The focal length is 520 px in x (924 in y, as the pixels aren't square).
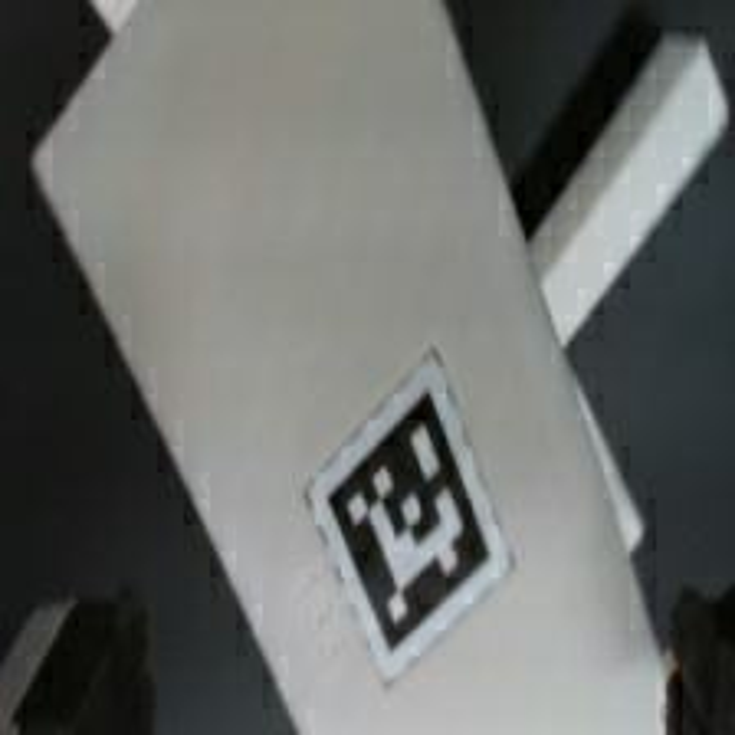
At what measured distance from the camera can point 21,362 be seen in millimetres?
263

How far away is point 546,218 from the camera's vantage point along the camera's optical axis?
0.250m

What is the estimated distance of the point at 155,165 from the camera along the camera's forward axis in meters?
0.075

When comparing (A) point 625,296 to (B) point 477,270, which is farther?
(A) point 625,296

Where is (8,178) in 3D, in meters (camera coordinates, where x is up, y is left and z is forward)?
(0.048, 0.168, 0.239)

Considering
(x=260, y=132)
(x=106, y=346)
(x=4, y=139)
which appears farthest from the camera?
(x=106, y=346)

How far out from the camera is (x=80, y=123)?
2.94 inches

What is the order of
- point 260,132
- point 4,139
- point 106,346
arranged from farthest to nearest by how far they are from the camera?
1. point 106,346
2. point 4,139
3. point 260,132

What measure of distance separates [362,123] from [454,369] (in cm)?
2.5

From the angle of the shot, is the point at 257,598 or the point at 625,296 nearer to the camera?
the point at 257,598

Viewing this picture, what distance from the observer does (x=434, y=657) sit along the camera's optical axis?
0.088 meters

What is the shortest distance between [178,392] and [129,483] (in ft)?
0.736

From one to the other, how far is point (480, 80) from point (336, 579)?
18.6 cm

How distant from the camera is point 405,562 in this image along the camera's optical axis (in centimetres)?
8.5

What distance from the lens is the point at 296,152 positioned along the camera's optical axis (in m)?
0.075

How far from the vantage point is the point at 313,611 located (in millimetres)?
87

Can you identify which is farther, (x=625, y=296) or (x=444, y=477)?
(x=625, y=296)

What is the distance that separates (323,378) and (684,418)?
259 mm

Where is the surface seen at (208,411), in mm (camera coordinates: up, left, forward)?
(-4, 26, 81)

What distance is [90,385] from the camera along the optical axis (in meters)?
0.267

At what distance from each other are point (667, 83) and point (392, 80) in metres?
0.193

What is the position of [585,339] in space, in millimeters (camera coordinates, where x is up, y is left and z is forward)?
(6, -108, 264)

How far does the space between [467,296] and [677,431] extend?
0.815 feet
